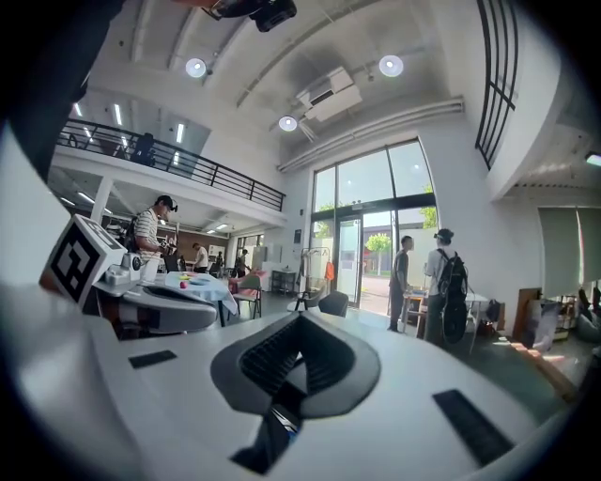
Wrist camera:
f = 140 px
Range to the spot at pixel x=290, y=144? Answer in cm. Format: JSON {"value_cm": 531}
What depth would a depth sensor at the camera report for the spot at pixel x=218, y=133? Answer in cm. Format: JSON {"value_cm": 361}
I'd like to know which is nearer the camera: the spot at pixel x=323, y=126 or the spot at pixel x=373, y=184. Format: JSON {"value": "spot at pixel x=373, y=184"}
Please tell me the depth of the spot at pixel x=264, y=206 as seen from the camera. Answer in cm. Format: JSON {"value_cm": 455}
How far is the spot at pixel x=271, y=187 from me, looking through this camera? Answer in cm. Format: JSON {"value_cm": 520}
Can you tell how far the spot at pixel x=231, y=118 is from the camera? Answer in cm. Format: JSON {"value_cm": 377}
